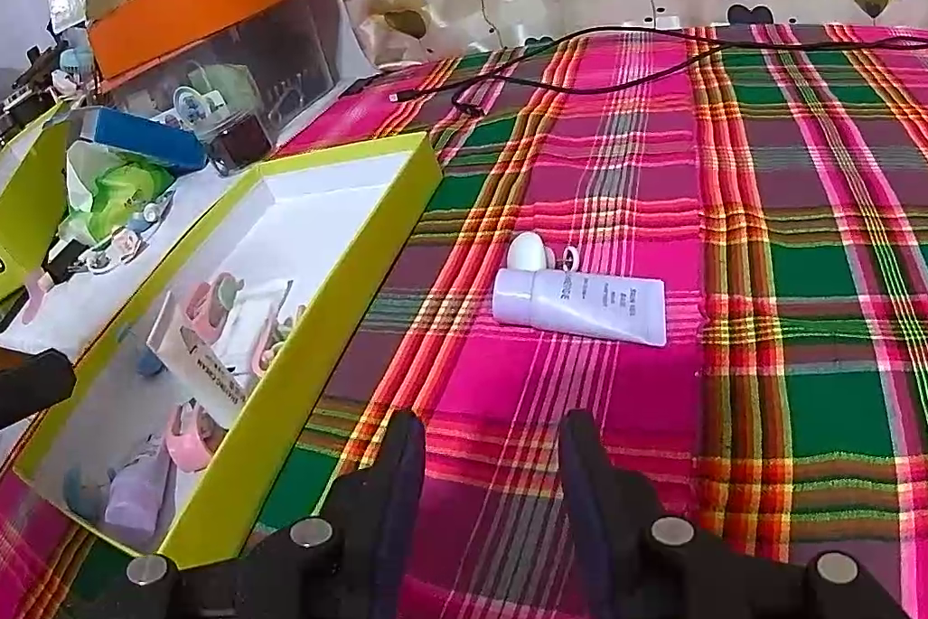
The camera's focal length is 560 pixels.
What's the distance from my viewpoint to the white tube @ (551, 300) (inches)?
Approx. 8.4 inches.
What's the span of the white tube @ (551, 300) along its longest direction (inches)?
Approx. 2.7 inches.
